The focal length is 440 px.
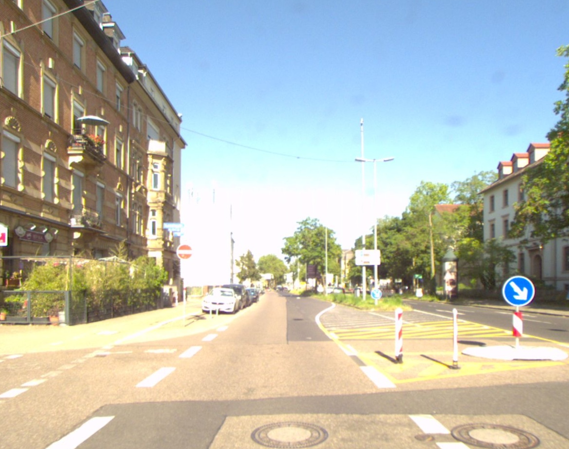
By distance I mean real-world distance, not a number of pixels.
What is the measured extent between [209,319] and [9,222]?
9.23 metres

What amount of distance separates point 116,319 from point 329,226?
39.8 metres

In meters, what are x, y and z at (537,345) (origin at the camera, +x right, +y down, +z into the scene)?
(6.07, 2.93, 10.47)

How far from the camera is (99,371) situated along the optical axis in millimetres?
8153

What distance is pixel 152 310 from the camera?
24.2 metres

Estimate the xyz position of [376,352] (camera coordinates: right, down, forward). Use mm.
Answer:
(2057, 2887, 9631)

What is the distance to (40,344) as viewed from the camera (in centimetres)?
1165

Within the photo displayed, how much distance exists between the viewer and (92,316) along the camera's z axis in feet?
55.1

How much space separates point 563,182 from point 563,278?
12.1 m

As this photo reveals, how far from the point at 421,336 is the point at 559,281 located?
36.7 metres

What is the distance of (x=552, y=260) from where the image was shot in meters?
42.4

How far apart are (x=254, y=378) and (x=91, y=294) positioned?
11.6 m

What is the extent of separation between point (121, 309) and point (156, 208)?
51.0 feet

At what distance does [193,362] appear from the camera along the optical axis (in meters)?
9.13

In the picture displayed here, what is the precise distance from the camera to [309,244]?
57.4 meters

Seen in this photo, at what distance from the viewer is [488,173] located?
64.7 m

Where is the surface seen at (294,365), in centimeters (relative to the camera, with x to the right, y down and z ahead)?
(20, 296, 891)

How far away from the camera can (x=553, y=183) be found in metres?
29.3

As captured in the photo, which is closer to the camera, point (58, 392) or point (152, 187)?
point (58, 392)

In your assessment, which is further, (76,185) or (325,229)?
(325,229)

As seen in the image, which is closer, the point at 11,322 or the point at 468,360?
the point at 468,360

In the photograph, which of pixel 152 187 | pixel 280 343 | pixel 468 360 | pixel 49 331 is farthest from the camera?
pixel 152 187

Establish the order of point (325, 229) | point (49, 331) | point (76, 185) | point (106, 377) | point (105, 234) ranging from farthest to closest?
1. point (325, 229)
2. point (105, 234)
3. point (76, 185)
4. point (49, 331)
5. point (106, 377)
